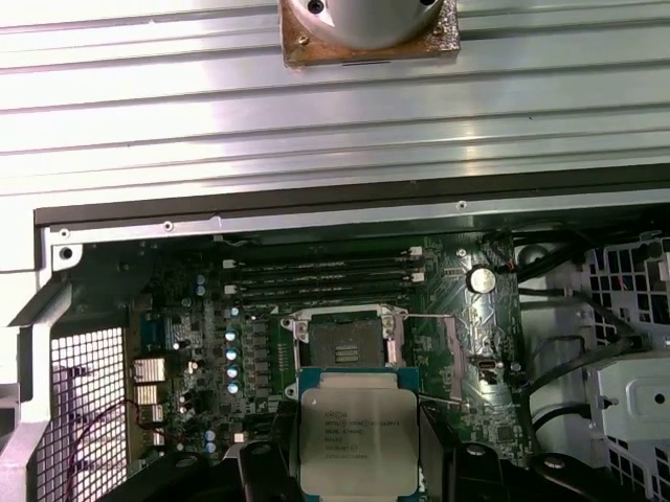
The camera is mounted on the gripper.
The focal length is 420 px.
1. Give a pixel on the cpu, and its distance along the optical axis in metres.
column 360, row 439, 0.144 metres
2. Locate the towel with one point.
No towel in view
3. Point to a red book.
No red book visible
